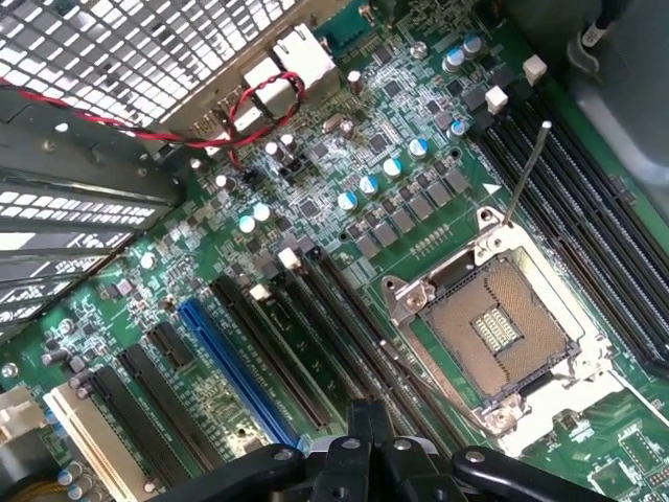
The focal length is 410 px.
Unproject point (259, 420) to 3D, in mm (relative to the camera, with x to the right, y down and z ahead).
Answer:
(-37, 82, 204)

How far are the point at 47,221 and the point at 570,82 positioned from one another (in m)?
0.223

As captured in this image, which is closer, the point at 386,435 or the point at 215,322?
the point at 386,435

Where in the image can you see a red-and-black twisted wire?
[246,138]

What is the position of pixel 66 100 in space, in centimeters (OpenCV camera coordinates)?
(-8.5, -5.0, 13.0)

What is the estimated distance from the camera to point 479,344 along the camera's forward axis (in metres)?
0.199

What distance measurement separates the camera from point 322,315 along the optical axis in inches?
8.10

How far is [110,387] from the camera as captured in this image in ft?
0.685

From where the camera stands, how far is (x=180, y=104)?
0.171 m

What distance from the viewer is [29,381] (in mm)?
223

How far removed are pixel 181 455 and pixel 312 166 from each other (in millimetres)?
166

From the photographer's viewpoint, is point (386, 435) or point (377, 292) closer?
point (386, 435)

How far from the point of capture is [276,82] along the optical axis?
175 millimetres

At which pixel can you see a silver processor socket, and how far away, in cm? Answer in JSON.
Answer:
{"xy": [502, 335], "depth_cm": 19.9}

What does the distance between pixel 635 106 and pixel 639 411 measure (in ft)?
0.461

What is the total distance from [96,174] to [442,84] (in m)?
0.156

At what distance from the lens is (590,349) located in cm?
19.5

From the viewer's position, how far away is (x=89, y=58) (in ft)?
0.395

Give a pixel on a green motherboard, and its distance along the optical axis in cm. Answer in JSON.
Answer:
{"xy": [345, 209], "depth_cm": 19.5}
